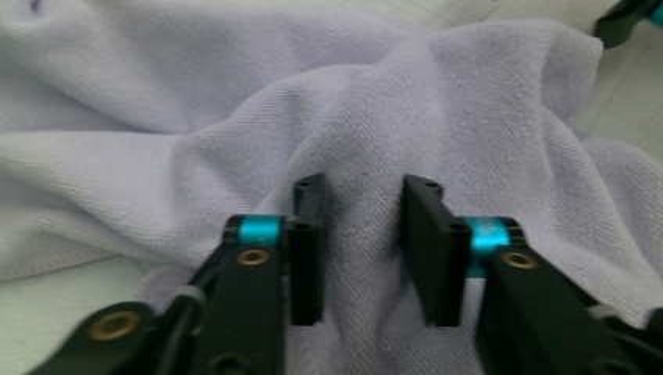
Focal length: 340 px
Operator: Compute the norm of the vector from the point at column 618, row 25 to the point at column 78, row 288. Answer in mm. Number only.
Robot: 324
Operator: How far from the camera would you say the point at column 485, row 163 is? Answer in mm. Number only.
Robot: 122
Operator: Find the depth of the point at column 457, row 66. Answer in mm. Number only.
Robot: 129
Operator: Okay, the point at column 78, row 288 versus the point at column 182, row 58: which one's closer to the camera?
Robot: point at column 78, row 288
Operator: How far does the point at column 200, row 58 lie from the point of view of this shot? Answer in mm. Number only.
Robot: 168
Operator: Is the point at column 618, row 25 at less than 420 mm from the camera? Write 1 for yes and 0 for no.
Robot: 1
